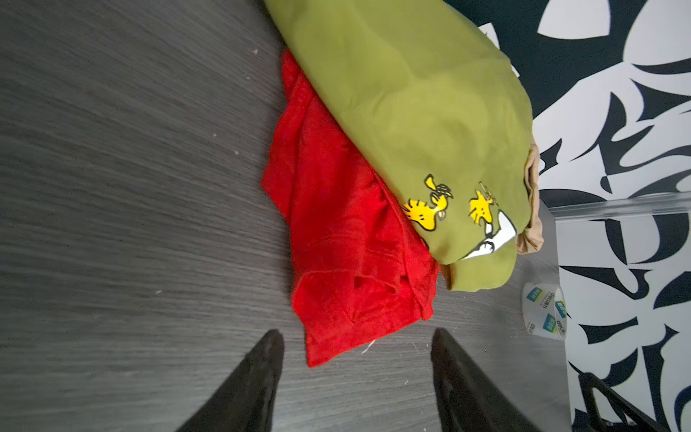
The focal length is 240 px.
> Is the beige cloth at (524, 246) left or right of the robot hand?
Right.
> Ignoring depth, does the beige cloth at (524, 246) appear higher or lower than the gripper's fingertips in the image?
Higher.
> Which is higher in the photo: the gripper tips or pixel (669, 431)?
The gripper tips.
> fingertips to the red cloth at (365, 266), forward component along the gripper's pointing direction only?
6.8 cm.
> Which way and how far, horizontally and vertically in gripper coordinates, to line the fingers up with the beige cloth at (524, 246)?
Right 27.5 cm, then down 13.9 cm.
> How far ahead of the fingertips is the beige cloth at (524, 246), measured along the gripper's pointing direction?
25.2 cm.
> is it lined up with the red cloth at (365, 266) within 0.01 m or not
No.
